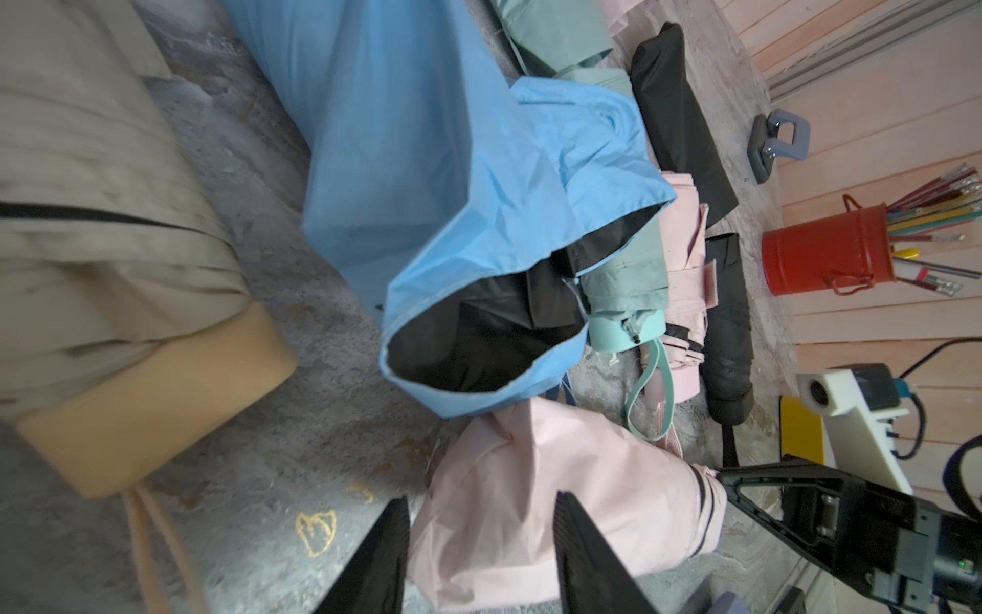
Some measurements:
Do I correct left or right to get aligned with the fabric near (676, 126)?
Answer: right
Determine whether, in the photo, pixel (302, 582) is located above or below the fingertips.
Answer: below
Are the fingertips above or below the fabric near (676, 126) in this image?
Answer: below
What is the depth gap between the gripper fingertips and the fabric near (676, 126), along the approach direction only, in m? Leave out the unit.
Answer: 0.269
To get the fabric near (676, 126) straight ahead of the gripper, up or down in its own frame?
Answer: up
